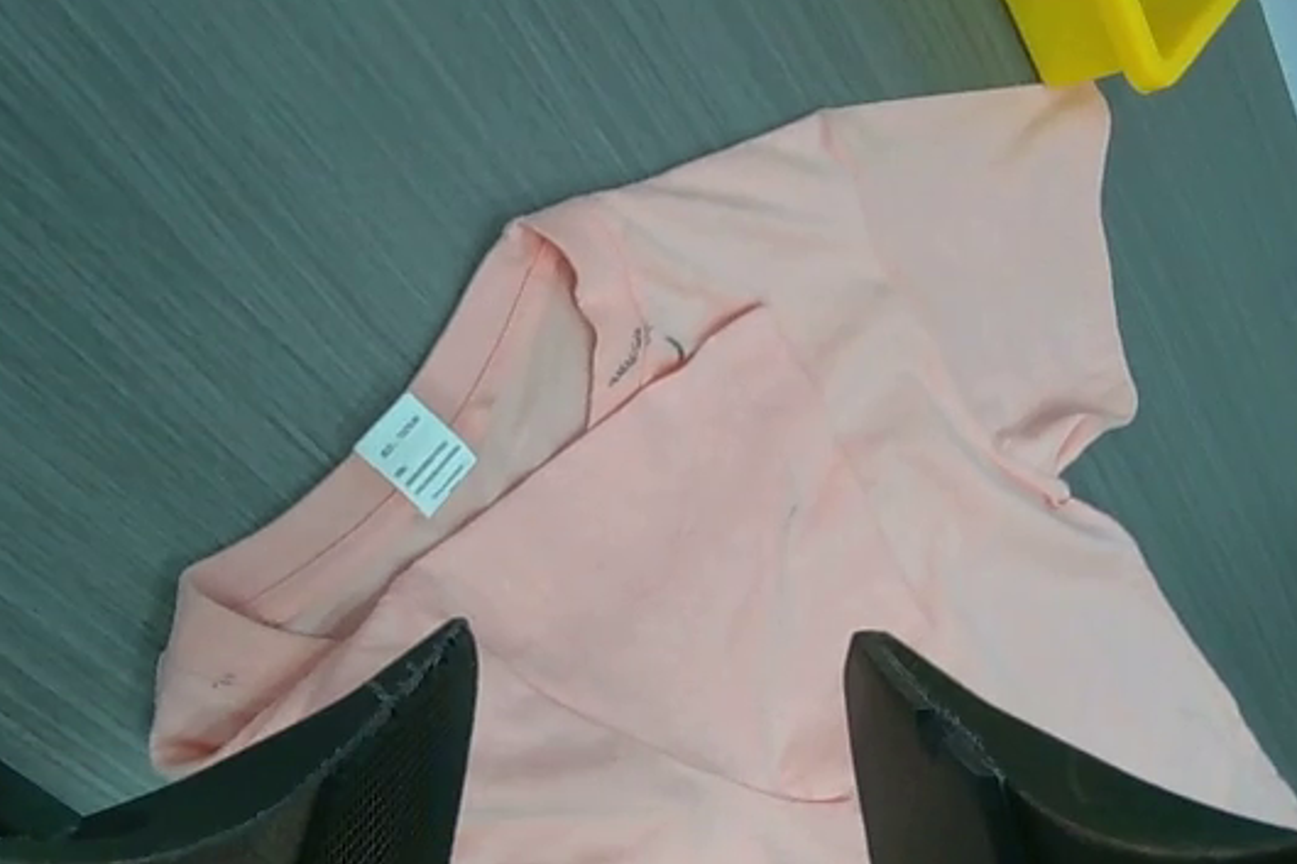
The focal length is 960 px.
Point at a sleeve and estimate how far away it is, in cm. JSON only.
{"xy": [977, 187], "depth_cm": 44.2}
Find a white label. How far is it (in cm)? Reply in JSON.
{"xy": [407, 446], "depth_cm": 30.5}
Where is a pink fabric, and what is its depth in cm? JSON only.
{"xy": [776, 390], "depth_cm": 38.7}
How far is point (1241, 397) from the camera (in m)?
0.59
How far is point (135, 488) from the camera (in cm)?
26.7
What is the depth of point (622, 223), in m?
0.34
